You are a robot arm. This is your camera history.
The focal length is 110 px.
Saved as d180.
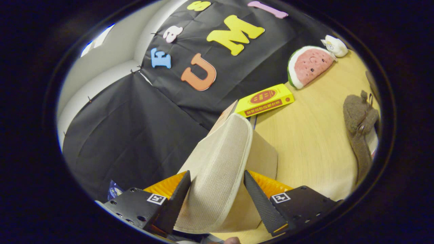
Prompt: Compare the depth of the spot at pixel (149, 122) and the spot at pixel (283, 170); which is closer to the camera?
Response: The spot at pixel (283, 170)

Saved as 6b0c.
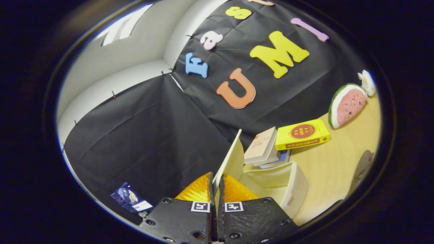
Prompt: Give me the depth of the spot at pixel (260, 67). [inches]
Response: 25.5 inches

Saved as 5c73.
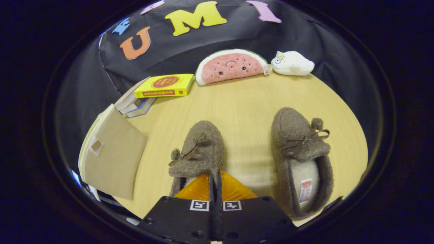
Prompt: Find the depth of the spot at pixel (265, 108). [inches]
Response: 10.5 inches

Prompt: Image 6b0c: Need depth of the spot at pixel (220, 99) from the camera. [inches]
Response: 39.6 inches

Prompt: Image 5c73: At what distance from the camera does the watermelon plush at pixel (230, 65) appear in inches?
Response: 13.9 inches

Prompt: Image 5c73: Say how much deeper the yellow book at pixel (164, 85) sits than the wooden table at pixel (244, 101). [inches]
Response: 3.7 inches

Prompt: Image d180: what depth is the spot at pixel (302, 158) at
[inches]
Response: 7.0 inches

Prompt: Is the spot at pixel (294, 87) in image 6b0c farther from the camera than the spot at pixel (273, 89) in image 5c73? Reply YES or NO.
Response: YES

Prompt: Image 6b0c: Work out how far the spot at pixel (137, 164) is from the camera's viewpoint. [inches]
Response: 25.8 inches

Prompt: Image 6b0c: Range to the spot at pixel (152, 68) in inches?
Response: 49.3 inches

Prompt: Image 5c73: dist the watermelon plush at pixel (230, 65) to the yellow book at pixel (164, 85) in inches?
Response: 11.5 inches

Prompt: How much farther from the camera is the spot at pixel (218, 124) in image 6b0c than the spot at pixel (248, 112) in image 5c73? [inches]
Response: 33.5 inches

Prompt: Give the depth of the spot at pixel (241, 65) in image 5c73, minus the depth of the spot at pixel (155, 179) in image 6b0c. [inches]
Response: -13.0 inches

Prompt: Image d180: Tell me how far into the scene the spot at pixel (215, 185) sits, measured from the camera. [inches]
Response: 4.2 inches

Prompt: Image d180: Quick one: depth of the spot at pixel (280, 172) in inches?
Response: 7.9 inches

